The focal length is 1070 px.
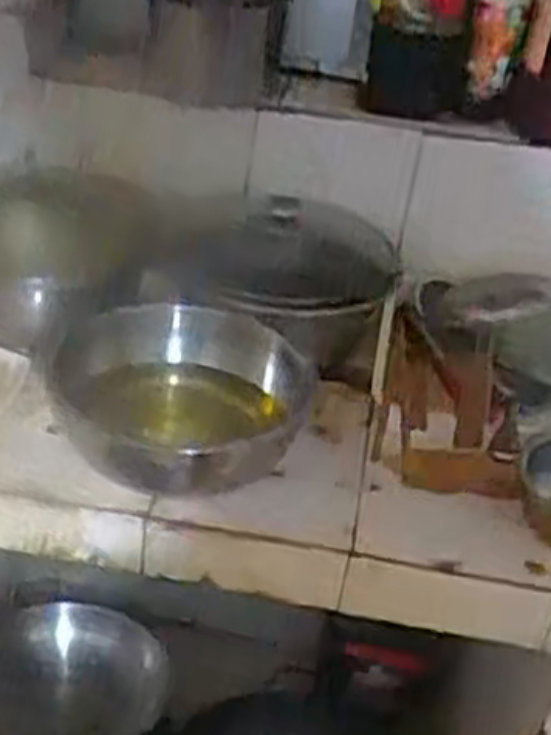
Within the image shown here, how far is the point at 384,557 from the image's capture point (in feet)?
3.400

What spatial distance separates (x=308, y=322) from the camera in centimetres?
117.5

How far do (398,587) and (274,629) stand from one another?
2.147 ft

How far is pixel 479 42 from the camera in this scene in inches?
51.39

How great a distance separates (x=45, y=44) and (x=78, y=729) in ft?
3.068

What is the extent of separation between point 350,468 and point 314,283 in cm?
33.0

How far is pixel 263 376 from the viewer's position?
1.159m

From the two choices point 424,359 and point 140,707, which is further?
point 140,707

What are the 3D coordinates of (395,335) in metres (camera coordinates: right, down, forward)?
(0.131, -0.033, 1.226)

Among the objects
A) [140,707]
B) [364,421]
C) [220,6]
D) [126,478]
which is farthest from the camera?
[140,707]

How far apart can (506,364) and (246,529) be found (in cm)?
37.1

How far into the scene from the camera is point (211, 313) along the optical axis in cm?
116.6

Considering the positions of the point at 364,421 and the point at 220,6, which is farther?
the point at 220,6

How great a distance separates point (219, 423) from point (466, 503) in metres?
0.273

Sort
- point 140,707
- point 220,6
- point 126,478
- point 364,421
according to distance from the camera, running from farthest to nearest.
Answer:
1. point 140,707
2. point 220,6
3. point 364,421
4. point 126,478

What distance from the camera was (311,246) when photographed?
129.7 cm

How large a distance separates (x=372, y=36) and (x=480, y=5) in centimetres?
11.9

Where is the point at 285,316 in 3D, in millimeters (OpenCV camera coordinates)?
(9, -52, 1167)

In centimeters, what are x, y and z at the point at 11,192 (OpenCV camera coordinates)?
(-31.3, -20.5, 129.3)

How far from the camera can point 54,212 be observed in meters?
1.311

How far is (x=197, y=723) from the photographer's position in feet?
5.074

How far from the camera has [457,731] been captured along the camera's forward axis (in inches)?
63.34

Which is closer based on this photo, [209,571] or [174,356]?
[209,571]
